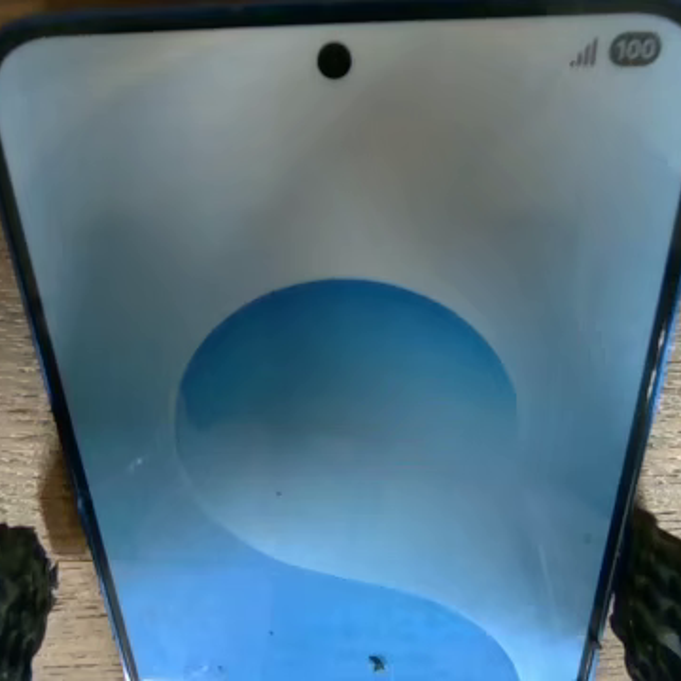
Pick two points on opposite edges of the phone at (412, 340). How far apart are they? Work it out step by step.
True size ≈ 8.1 cm
Endpoints: (36, 340), (668, 340)
Size in the image = 668 − 36 = 632 px
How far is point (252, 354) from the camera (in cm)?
7.8
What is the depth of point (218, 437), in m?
0.083
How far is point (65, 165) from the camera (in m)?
0.070
